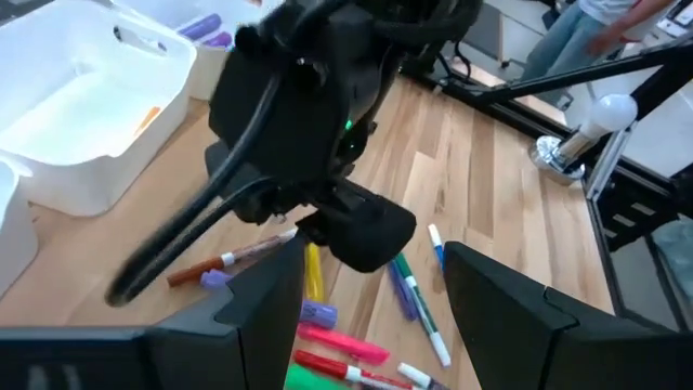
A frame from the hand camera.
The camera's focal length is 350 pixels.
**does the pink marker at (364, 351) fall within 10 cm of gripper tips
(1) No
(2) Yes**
1

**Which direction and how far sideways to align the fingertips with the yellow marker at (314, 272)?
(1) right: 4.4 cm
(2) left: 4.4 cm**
2

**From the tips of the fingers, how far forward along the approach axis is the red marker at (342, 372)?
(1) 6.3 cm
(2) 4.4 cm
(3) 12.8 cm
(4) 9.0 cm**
3

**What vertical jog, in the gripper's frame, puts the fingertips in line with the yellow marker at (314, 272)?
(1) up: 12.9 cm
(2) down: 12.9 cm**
2

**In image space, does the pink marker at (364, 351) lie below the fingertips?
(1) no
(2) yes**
2

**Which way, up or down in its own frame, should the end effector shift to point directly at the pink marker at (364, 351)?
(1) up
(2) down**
2

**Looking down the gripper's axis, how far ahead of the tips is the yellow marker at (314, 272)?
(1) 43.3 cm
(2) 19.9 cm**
2

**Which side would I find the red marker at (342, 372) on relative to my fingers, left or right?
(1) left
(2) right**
1

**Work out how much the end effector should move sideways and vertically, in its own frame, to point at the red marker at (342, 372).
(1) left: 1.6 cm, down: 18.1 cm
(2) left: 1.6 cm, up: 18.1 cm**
1

